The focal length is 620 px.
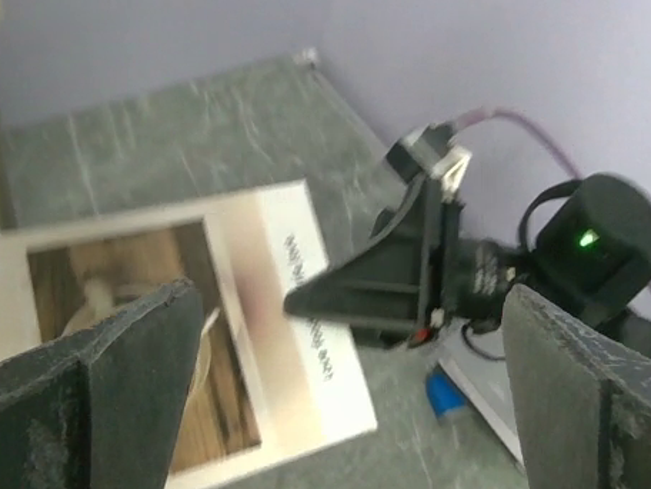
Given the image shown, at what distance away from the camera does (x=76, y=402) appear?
0.09 metres

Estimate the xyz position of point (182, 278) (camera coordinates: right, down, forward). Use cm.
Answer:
(-8.1, 1.9, 36.2)

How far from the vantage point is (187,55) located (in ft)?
2.62

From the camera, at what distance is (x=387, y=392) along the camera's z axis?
0.66 metres

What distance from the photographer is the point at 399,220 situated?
0.38m

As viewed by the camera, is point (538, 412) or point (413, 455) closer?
point (538, 412)

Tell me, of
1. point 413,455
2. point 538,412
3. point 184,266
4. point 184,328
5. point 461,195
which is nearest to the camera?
point 538,412

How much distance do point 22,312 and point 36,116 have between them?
473 millimetres

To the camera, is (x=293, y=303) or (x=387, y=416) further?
(x=387, y=416)

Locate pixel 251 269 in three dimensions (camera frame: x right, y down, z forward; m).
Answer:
(-0.043, 0.015, 0.375)

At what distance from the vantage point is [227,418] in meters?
0.34

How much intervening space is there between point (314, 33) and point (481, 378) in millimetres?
561

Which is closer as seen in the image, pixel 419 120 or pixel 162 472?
pixel 162 472

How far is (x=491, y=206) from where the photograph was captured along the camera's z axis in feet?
2.65

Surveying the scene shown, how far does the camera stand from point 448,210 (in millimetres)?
390

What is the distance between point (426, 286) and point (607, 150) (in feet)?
1.29

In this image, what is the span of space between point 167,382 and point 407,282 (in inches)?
10.23

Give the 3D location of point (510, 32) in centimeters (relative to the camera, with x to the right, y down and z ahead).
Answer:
(21.1, -24.2, 67.8)

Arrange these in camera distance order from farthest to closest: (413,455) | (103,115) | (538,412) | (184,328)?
(103,115)
(413,455)
(184,328)
(538,412)

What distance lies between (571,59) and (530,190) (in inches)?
6.85

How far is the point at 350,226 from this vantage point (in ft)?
2.54

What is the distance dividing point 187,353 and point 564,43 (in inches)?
24.25

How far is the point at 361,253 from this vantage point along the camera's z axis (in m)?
0.38
